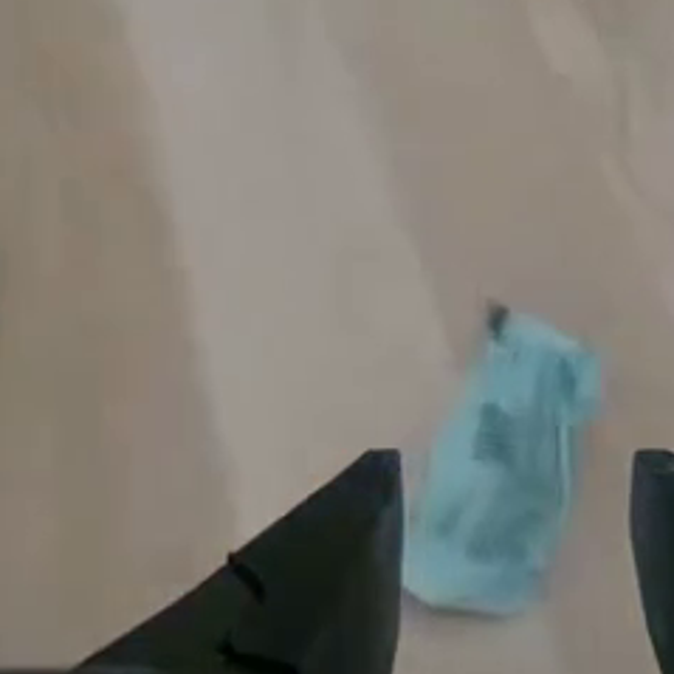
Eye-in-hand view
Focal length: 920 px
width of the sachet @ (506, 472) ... 2.7 cm.
